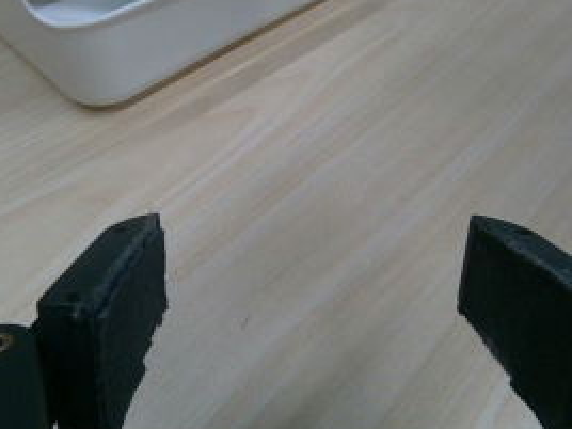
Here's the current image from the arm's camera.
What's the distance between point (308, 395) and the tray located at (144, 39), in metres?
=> 0.160
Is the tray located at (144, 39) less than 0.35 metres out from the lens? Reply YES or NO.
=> YES
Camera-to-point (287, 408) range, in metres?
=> 0.147
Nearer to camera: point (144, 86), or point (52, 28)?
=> point (52, 28)
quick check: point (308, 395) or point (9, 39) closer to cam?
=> point (308, 395)
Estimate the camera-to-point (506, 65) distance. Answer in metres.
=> 0.259
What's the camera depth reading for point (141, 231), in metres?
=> 0.090
